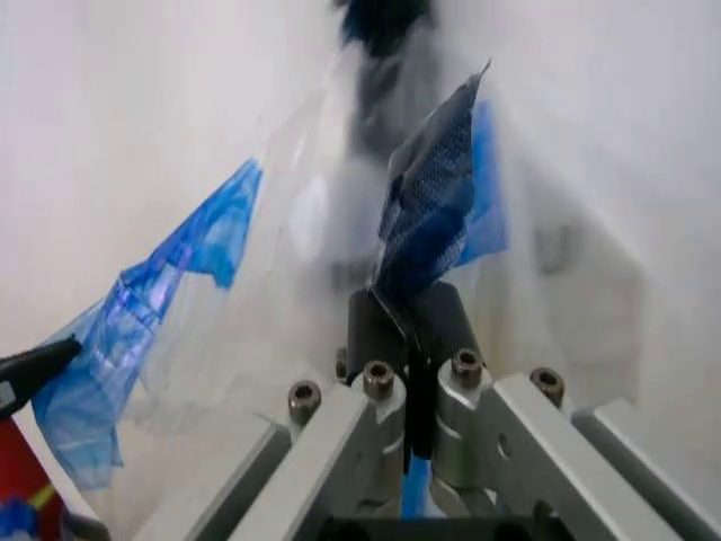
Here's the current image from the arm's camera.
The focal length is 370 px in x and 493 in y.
From the lens, point [68, 223] is about 42.9cm away.
Of point [29, 496] and point [251, 248], the one nearer the lens is point [251, 248].
From the lens, point [384, 145] is about 26.9cm away.
In this photo, of point [99, 340] and point [674, 326], the one closer to the camera is point [99, 340].
From where the picture was taken, point [588, 348] is about 29.1cm away.
